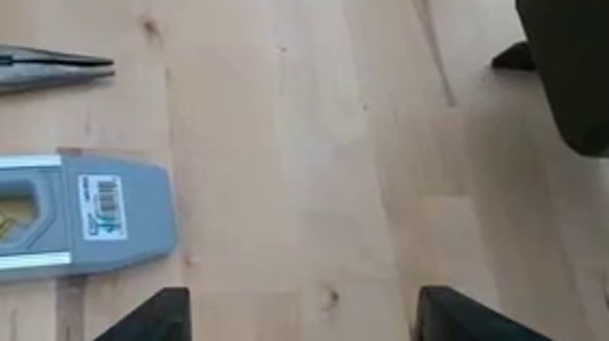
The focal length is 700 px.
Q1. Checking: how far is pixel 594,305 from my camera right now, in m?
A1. 0.311 meters.

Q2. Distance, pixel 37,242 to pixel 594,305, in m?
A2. 0.233 meters.

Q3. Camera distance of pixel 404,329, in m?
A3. 0.271 meters.

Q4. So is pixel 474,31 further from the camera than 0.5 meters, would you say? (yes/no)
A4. No.

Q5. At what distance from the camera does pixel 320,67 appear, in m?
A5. 0.313 meters.

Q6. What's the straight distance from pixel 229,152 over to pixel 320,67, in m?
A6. 0.063 meters.

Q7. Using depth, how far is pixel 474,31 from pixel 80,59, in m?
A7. 0.196 meters.

